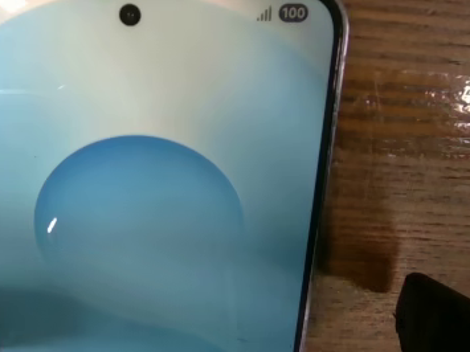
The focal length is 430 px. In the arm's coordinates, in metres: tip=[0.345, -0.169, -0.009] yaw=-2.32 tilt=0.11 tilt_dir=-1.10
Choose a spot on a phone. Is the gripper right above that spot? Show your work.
Phone: at (134, 94)
Where the gripper would land: (191, 295)
Gap right in the image ≈ -0.010 m
Gap up in the image ≈ 0.048 m
Image right, in the arm's axes = (cos(yaw), sin(yaw)) = (cos(-2.32), sin(-2.32)) = (-0.681, -0.732)
Image up, in the arm's axes = (-sin(yaw), cos(yaw)) = (0.732, -0.681)
Move = gap right * image right + gap up * image up = -0.010 * (-0.681, -0.732) + 0.048 * (0.732, -0.681) = (0.042, -0.025) m
Target = tip + move = (0.345, -0.169) + (0.042, -0.025) = (0.387, -0.194) m
Distance to move = sqrt(0.042^2 + (-0.025)^2) = 0.049 m
Lined up (within 0.02 m)? 0.049 >= 0.02, so no
